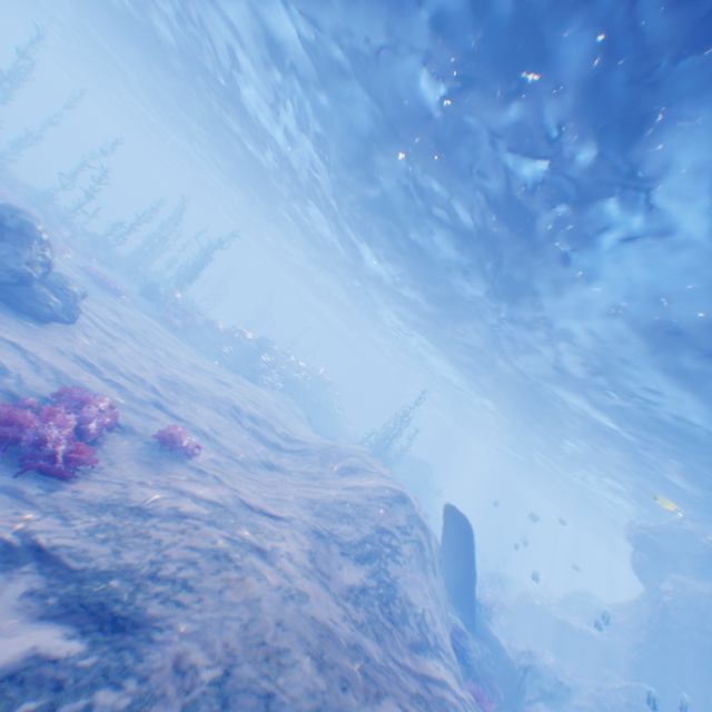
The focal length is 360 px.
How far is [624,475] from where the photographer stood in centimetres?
2428

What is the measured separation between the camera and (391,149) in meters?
13.9

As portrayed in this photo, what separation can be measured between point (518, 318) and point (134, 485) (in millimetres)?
16729

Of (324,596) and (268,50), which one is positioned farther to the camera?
(268,50)

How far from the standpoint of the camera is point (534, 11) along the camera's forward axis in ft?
23.6

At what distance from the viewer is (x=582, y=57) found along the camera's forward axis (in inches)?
285

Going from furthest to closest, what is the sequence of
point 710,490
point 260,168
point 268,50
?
point 260,168, point 710,490, point 268,50

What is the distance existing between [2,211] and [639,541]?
32.2m

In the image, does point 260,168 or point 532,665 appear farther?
point 260,168

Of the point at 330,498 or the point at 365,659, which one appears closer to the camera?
the point at 365,659

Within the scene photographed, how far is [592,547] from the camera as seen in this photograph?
64.2 meters

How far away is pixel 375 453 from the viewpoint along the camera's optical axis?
1059 inches

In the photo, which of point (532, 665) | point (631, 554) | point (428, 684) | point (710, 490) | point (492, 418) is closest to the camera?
point (428, 684)

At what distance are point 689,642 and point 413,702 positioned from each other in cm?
2052

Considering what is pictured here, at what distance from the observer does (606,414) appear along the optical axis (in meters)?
19.0

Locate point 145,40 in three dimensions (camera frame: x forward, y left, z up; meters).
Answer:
(22.31, 13.21, 19.77)

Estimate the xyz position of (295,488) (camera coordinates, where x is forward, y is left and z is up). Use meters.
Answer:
(10.41, 1.77, -3.89)

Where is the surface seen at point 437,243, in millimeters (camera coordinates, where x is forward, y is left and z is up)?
(17062, -3919, 5412)

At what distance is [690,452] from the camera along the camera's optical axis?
53.1 ft

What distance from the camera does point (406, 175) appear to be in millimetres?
14508

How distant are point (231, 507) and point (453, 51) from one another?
39.4 ft

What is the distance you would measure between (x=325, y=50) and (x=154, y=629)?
1575cm

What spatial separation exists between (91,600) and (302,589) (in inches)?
116
